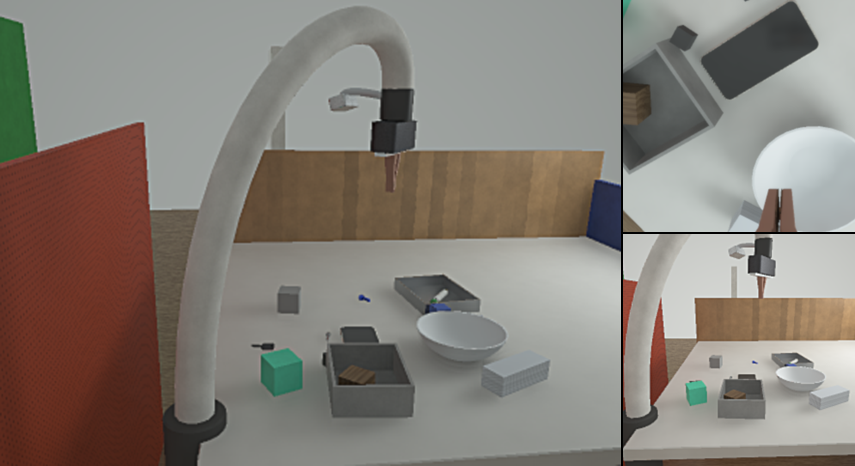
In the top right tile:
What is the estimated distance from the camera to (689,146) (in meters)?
0.501

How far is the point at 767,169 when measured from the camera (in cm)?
46.9

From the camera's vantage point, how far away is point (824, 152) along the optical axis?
1.522 feet

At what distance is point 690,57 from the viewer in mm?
454

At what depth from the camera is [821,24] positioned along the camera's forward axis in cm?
40.9

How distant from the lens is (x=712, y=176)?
51.3 cm

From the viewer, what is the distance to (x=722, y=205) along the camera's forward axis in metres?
0.529

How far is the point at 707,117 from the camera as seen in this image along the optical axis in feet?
1.388
